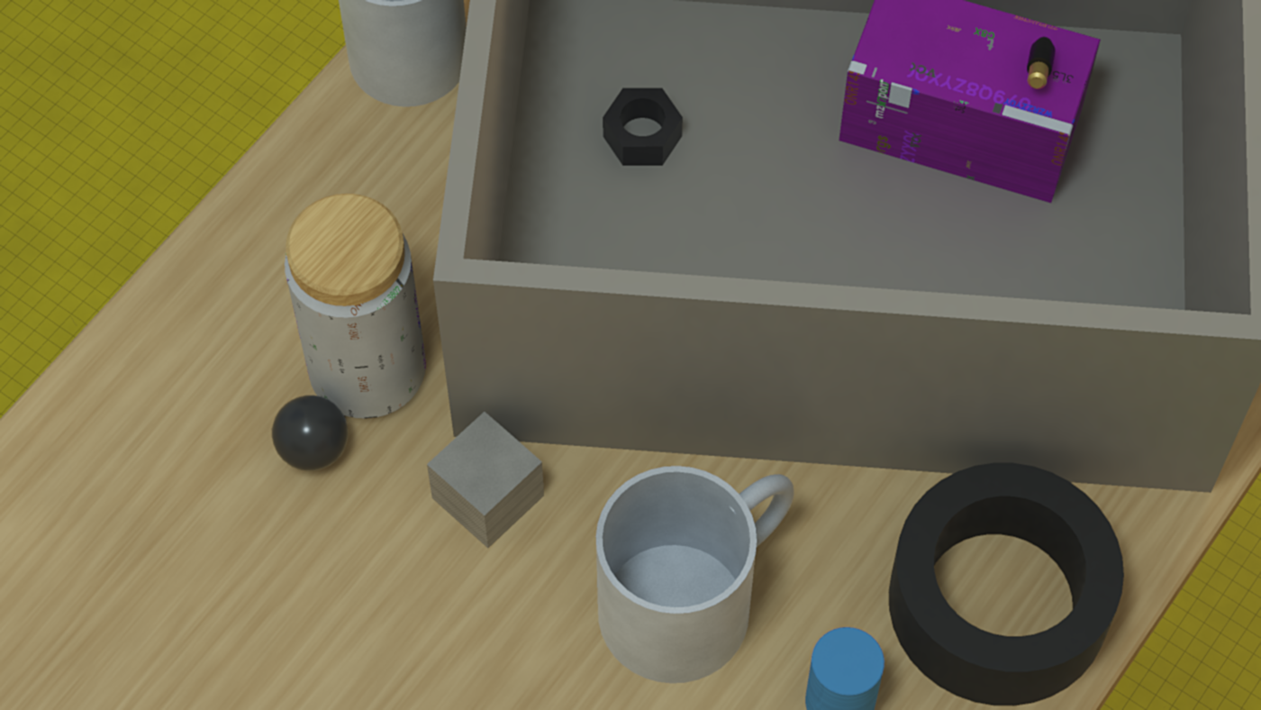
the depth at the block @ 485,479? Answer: 1.39 m
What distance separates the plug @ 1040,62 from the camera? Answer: 1.45 m
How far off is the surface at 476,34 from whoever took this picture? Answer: 1.36 m
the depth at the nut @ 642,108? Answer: 1.53 m
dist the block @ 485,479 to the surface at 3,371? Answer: 1.23 m
